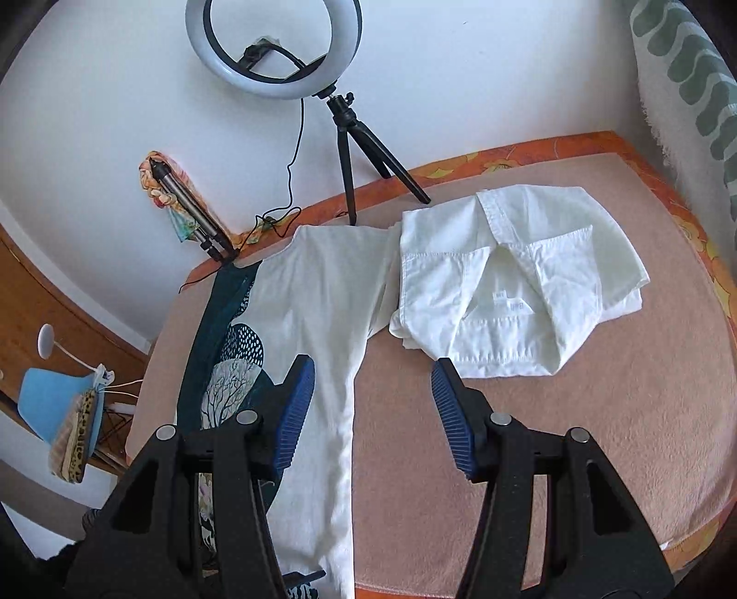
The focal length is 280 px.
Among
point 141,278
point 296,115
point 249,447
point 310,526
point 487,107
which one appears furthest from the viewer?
point 141,278

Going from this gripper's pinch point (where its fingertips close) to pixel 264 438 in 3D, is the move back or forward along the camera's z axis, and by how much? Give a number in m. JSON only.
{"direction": "back", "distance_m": 0.058}

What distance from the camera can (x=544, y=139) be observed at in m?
0.391

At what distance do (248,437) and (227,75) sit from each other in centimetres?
45.2

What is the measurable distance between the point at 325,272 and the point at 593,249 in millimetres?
335

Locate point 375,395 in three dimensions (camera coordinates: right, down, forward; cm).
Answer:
(0.5, 10.3, 26.8)

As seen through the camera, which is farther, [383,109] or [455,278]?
[383,109]

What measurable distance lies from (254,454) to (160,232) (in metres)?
0.869

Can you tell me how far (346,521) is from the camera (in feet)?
0.635

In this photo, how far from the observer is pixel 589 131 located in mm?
347

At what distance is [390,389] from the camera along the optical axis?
0.869 ft

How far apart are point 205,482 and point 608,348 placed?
1.648 ft

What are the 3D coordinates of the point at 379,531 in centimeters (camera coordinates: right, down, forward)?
(0.9, 21.1, 18.2)

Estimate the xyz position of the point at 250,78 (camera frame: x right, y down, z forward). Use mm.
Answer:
(-173, -309, 300)

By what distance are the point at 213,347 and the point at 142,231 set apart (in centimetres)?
56.1

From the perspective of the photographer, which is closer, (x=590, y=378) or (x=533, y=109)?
(x=590, y=378)

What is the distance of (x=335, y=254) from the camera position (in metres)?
0.415

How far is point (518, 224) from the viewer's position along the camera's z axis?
250 mm

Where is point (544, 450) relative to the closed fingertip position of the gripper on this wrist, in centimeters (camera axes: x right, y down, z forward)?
(4.8, 0.9, -6.9)

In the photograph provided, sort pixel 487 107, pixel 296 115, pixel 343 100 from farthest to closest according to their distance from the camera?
pixel 296 115 → pixel 487 107 → pixel 343 100

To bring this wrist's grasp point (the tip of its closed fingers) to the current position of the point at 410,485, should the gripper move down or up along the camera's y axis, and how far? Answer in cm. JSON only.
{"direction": "down", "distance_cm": 13.0}

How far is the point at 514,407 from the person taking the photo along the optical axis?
20.2 cm

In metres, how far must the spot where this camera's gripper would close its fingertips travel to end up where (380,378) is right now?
0.157

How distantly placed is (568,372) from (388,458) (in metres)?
0.175

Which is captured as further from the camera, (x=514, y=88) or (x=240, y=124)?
(x=240, y=124)

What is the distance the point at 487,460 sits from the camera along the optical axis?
6.2cm

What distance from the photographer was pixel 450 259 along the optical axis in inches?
10.56
